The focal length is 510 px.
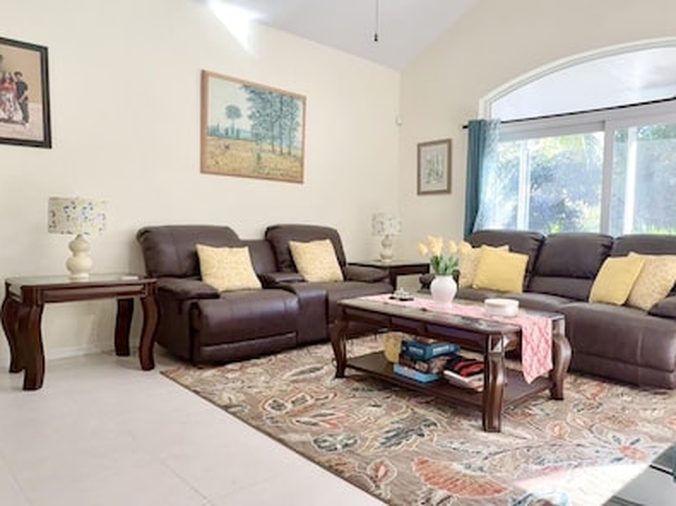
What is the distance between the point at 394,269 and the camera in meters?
4.96

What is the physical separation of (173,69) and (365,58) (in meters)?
2.14

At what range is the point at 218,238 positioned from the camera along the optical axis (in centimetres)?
447

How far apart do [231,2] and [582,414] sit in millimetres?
4169

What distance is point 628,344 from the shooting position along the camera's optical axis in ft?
9.67

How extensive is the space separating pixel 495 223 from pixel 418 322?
2.64 metres

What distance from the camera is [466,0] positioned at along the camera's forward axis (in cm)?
510

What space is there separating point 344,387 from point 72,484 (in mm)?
1500

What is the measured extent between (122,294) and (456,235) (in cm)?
323

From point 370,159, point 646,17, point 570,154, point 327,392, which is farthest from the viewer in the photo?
point 370,159

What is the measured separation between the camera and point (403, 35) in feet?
17.6

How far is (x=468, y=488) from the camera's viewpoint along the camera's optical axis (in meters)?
1.95

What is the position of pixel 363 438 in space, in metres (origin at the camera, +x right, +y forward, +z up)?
(0.13, 2.44, -0.88)

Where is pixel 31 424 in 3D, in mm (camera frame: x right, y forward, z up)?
(-1477, 2731, -842)

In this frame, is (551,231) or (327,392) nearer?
(327,392)

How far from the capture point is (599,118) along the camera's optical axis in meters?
4.31

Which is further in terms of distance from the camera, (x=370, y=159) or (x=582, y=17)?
(x=370, y=159)

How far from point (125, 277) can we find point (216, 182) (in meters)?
1.37

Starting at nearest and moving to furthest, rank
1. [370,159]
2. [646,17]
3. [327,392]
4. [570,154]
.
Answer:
[327,392] → [646,17] → [570,154] → [370,159]

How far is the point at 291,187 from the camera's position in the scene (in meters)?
5.16

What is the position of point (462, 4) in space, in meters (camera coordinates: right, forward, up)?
(1.29, 5.13, 2.56)

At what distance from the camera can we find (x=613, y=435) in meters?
2.34
